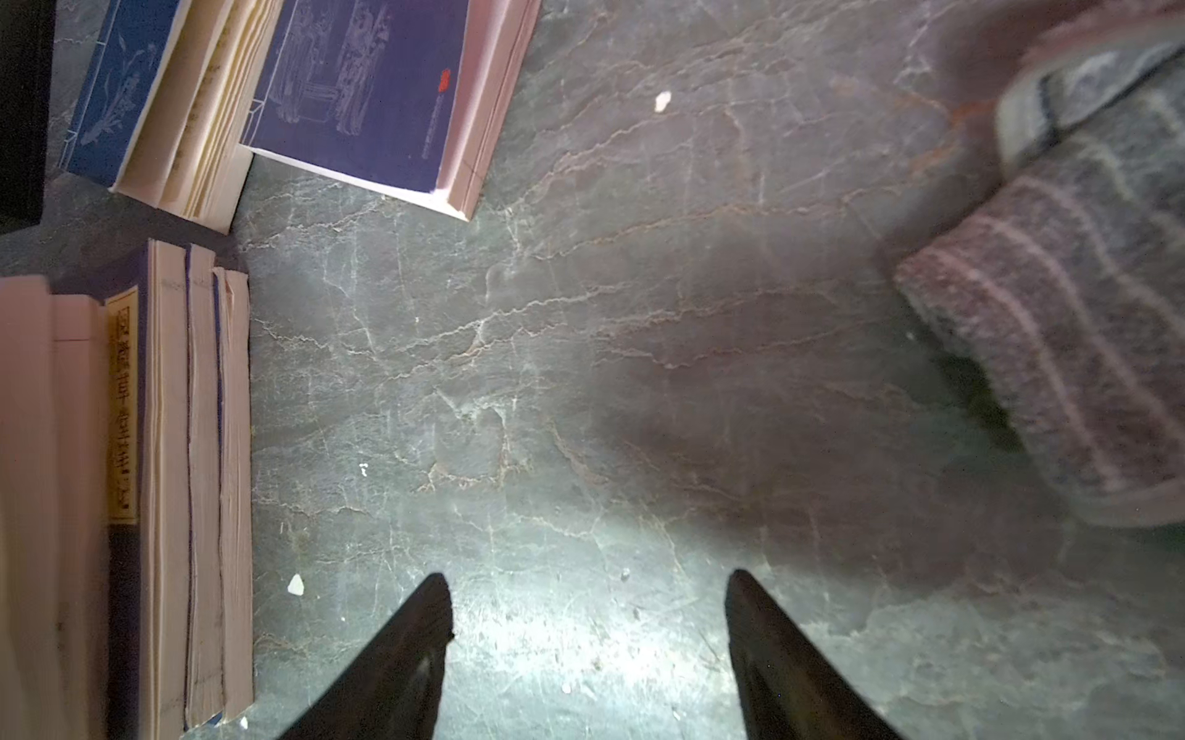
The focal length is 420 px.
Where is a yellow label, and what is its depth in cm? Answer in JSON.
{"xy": [121, 304], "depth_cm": 17.5}
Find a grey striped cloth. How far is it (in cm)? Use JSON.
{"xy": [1051, 286], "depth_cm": 10.5}
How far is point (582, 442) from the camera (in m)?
0.15
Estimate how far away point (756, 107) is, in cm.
14.8
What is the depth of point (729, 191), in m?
0.15
